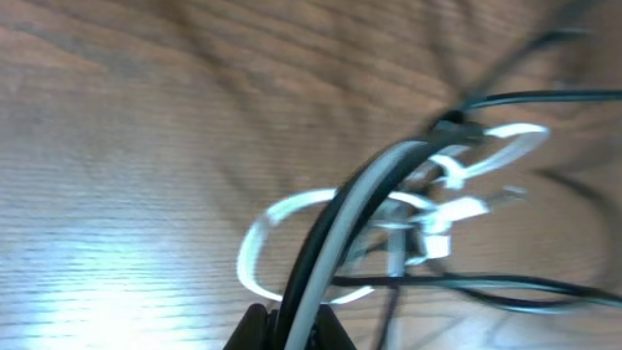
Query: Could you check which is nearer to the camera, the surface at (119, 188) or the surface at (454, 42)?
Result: surface at (119, 188)
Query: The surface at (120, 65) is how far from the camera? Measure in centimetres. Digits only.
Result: 21.6
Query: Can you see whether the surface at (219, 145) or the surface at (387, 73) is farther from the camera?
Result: surface at (387, 73)
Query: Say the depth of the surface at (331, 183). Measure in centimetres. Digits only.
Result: 29.2
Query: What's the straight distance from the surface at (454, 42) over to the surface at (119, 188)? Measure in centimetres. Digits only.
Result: 27.0
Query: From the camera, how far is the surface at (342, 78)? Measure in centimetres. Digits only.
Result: 28.4
